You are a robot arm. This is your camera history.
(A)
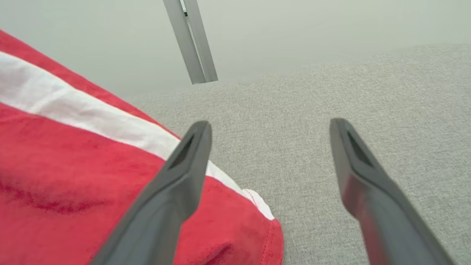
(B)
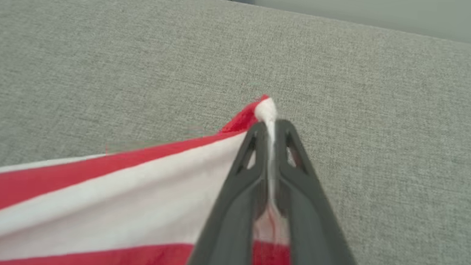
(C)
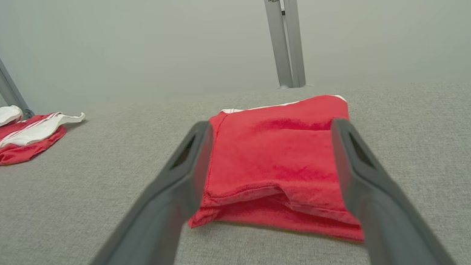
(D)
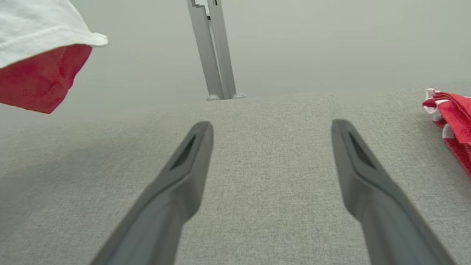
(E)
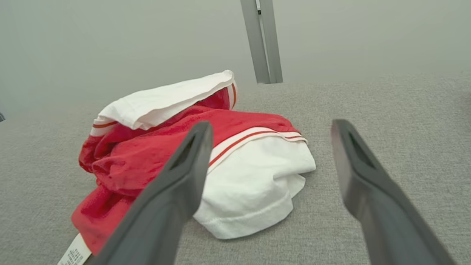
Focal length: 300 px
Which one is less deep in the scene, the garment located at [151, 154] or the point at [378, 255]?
the point at [378, 255]
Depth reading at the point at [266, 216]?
24.5 centimeters
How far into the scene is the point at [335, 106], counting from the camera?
38.6 centimeters
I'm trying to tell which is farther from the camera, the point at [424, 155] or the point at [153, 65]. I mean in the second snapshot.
the point at [153, 65]
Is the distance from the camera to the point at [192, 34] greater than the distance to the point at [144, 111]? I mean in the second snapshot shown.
yes
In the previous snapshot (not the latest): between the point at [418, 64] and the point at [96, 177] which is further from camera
the point at [418, 64]
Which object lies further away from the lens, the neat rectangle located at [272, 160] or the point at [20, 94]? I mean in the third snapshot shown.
the point at [20, 94]
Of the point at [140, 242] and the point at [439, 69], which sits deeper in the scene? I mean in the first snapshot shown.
the point at [439, 69]
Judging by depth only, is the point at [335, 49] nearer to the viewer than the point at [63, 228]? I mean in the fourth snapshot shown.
no
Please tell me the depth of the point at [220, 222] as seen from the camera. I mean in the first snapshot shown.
19.1 centimeters
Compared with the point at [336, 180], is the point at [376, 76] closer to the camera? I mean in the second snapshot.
no
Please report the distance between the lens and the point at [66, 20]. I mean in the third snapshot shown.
93.2 centimeters
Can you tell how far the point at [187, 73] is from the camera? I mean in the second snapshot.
17.7 centimeters
